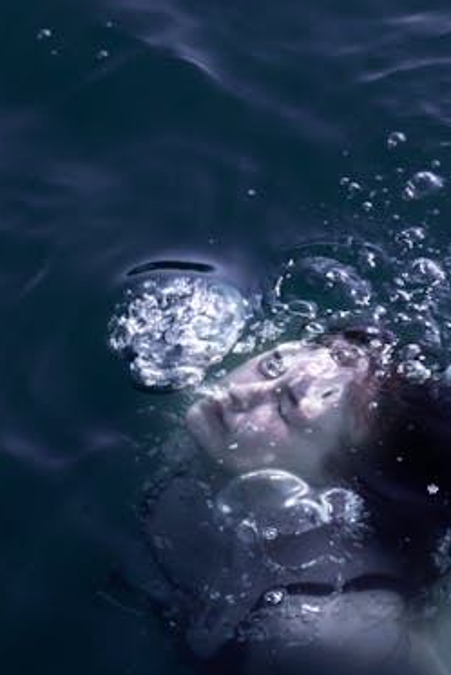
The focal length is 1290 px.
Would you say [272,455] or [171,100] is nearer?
[272,455]

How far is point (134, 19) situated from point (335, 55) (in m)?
1.13

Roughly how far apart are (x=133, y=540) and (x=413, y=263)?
6.18 ft

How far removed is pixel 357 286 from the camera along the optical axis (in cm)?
581

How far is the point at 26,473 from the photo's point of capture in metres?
5.19

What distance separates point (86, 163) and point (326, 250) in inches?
52.6

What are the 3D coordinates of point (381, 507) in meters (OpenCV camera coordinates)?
(0.59, 0.65, 4.89)

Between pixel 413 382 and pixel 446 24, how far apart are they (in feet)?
8.81

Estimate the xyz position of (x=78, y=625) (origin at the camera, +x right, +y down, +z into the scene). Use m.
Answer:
(-0.54, 1.06, 4.73)

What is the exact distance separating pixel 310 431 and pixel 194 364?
0.76m

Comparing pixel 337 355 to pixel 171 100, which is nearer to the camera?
pixel 337 355

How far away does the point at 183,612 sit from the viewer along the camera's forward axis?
4.68 metres

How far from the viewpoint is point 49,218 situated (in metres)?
6.18

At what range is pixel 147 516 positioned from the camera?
497cm

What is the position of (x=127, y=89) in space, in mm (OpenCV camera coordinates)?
(-510, -1291, 6747)

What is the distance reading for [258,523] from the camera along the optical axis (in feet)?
16.0

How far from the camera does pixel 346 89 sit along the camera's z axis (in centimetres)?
666

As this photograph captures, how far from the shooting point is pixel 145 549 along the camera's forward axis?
193 inches

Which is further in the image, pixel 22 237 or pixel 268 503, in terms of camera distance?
pixel 22 237

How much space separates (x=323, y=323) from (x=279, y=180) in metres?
0.92

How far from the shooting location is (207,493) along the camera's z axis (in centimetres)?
501
